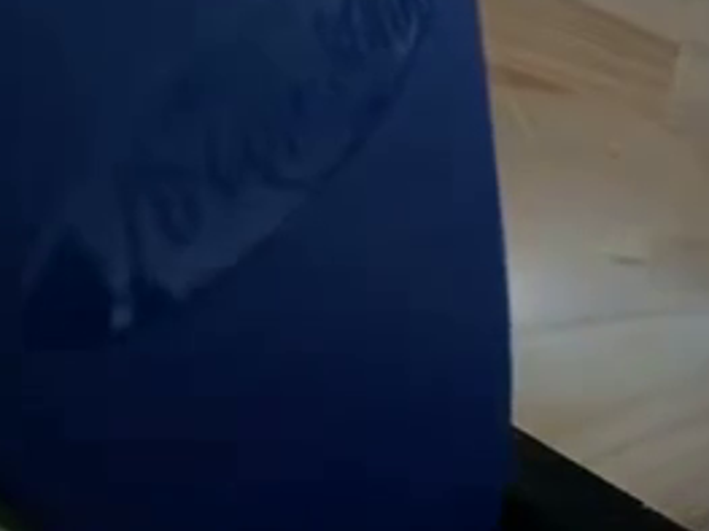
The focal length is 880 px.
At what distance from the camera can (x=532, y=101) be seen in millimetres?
226

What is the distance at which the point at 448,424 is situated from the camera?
0.087 m

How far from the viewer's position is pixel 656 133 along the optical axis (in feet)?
0.962

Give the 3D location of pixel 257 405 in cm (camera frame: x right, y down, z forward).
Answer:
(-0.8, 1.2, 7.4)

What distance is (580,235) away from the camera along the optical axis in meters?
0.271

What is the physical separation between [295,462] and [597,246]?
0.222 m

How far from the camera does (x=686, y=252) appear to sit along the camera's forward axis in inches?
13.71

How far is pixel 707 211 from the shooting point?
1.162ft

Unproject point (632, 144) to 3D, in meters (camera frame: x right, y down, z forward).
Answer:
(0.086, -0.038, 0.280)

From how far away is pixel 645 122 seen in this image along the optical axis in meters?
0.285

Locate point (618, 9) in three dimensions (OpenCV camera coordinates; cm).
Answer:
(7.2, -7.1, 24.9)

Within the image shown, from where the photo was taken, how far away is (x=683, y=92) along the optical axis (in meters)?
0.302

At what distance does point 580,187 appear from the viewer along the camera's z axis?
0.262 meters
